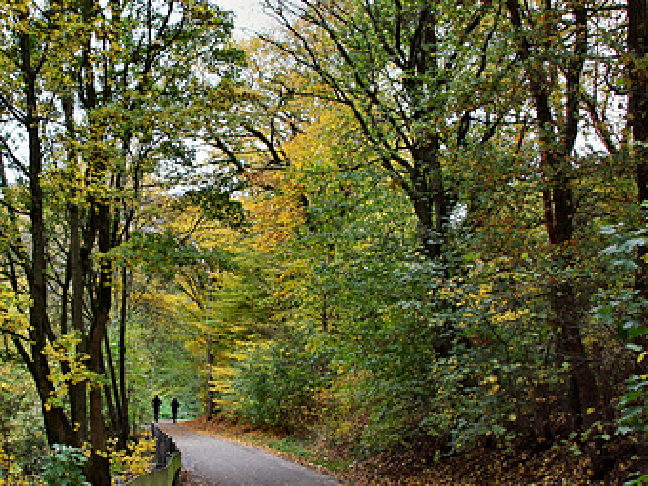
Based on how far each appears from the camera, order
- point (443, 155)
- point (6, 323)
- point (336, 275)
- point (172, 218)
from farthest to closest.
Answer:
point (172, 218), point (336, 275), point (443, 155), point (6, 323)

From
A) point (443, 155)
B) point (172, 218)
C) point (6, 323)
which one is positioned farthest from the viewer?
point (172, 218)

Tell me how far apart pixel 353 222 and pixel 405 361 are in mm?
3453

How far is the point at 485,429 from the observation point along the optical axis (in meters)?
10.0

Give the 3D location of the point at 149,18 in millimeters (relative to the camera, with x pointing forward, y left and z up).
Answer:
(12342, 3194, 4104)

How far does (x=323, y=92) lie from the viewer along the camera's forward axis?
608 inches

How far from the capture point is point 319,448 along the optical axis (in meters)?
20.7

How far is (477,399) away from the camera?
408 inches

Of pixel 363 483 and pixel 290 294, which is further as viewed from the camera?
pixel 290 294

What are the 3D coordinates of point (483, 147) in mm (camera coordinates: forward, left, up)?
(9344, -2020, 1225)

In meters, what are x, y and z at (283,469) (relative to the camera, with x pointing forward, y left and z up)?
(16.71, 1.03, -5.61)

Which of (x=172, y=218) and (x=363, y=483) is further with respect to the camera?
(x=172, y=218)

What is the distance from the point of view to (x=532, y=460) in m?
10.7

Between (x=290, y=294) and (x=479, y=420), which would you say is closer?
(x=479, y=420)

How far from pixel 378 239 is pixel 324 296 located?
1572 mm

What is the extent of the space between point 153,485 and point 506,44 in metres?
7.32

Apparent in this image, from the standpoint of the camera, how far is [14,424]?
16.4 m

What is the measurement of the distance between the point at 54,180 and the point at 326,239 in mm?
5976

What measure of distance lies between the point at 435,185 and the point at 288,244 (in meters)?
4.25

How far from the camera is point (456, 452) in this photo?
12785mm

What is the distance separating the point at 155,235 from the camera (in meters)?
11.8

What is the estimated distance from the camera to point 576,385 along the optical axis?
9.94m

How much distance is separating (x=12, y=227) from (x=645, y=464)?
9313 mm
